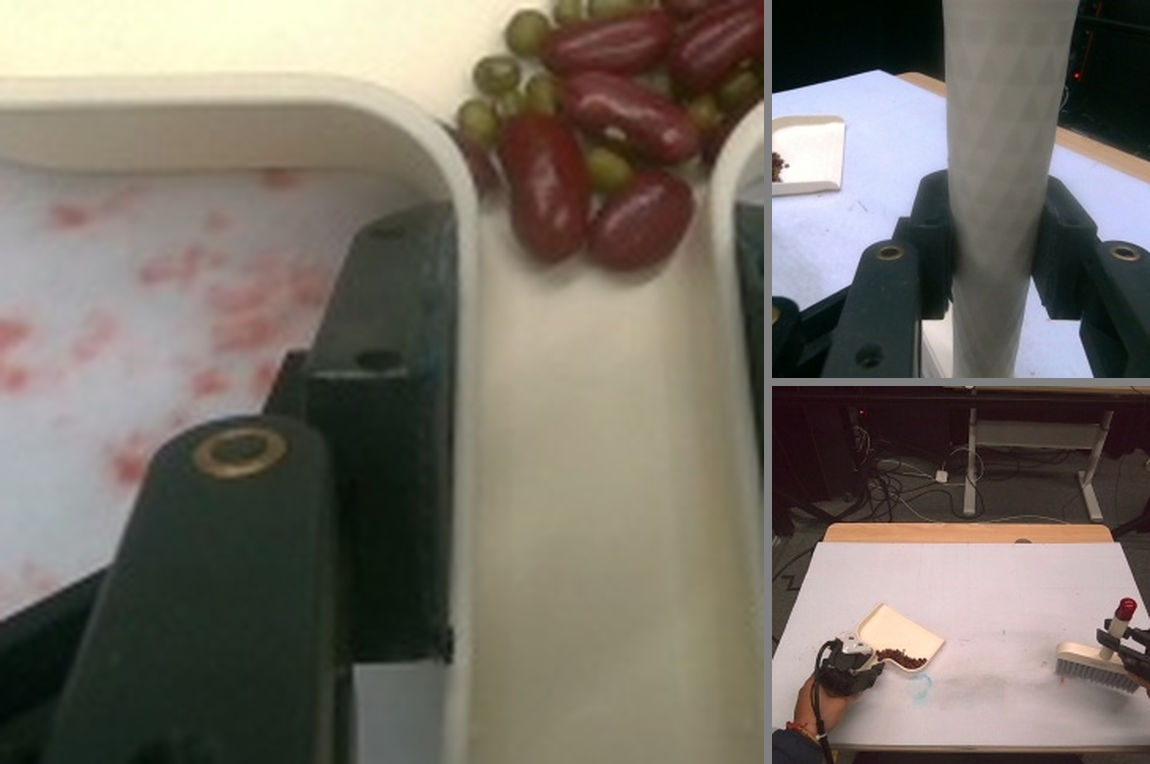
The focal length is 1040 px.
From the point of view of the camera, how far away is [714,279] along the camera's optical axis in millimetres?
95

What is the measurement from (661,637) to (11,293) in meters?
0.08

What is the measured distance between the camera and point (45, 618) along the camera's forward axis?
69 mm

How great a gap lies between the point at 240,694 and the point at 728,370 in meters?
0.06

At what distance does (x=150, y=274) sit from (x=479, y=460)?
4.7 cm

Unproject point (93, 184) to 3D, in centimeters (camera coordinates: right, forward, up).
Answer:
(-3.3, 12.7, 2.3)

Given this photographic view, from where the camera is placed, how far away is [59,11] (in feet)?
0.40

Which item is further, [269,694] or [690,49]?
[690,49]

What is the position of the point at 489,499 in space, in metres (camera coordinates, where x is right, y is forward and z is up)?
(0.010, 0.098, -0.011)

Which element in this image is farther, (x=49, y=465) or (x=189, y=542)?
(x=49, y=465)

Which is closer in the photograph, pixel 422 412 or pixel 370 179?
pixel 422 412

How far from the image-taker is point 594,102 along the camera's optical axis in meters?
0.10

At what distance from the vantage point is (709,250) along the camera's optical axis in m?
0.10

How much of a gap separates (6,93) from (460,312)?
0.04 meters

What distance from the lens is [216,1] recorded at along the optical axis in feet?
0.39

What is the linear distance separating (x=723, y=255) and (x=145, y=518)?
0.06 metres

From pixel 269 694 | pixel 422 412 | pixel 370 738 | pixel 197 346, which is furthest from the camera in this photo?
pixel 197 346

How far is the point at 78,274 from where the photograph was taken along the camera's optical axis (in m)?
0.12

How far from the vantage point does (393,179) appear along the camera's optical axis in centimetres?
10.9

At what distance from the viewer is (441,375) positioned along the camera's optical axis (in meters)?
0.08

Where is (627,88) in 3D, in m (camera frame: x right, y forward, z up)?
(0.025, 0.101, 0.030)

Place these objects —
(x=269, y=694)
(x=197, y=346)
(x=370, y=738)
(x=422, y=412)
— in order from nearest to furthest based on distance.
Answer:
1. (x=269, y=694)
2. (x=422, y=412)
3. (x=370, y=738)
4. (x=197, y=346)
